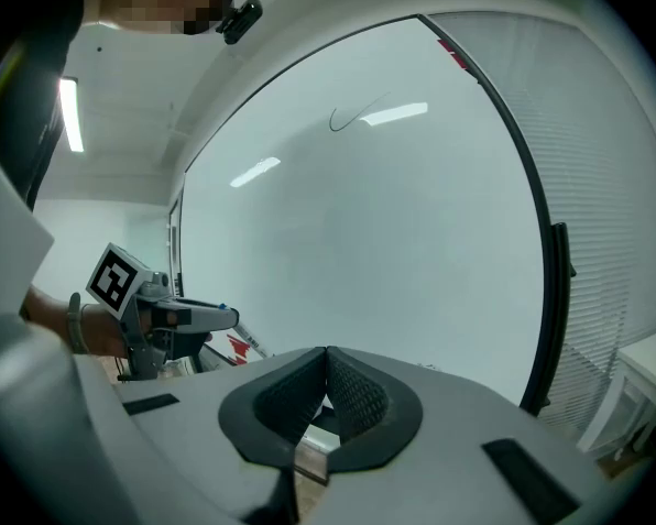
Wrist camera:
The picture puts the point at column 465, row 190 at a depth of 0.163 m.
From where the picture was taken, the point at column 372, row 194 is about 0.224 m away.
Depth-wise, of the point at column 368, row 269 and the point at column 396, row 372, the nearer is the point at column 396, row 372.
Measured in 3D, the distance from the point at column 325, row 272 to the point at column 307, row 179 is 0.168 m.
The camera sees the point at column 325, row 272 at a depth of 0.268 m.
